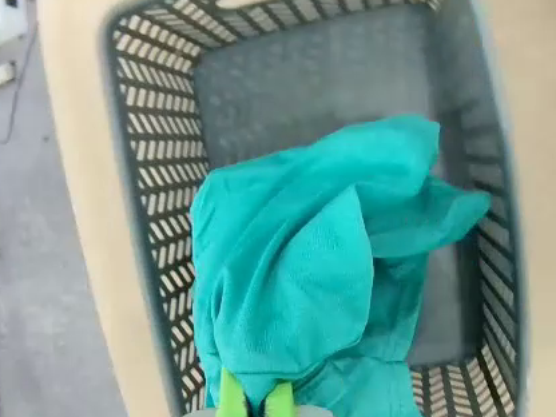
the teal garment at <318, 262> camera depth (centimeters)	14
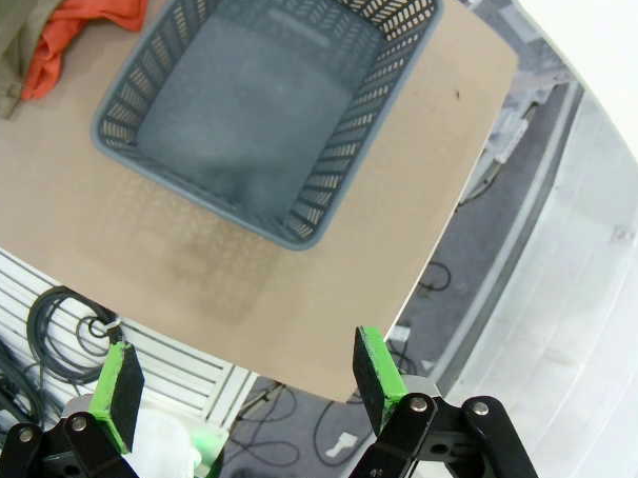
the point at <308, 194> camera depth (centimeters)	42
